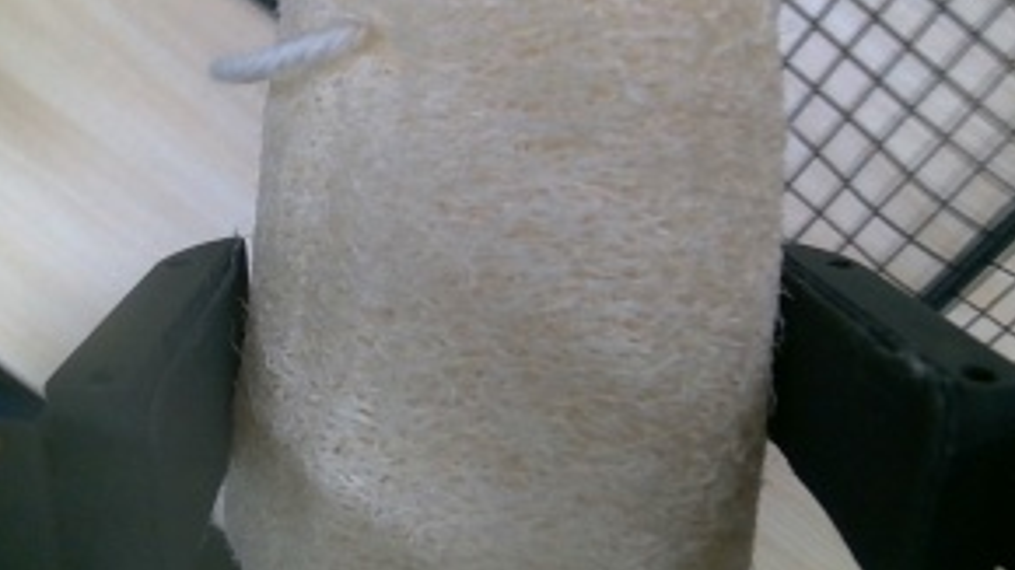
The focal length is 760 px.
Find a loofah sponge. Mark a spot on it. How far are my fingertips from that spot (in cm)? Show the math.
Where the fingertips would meet: pixel (489, 285), depth ≈ 11.2 cm
Loofah sponge: pixel (512, 260), depth ≈ 6.0 cm
Ahead = object depth − fingertip depth = 6.0 − 11.2 = -5.2 cm
Right of the fingertips ≈ -0.2 cm
Down from the fingertips ≈ -0.5 cm
Straight-line distance = √(ahead² + right² + down²) = √((-5.2)² + (-0.2)² + (-0.5)²) = 5.2 cm
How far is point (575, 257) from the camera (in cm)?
6.0
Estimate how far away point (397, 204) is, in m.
0.06
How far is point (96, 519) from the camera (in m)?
0.06
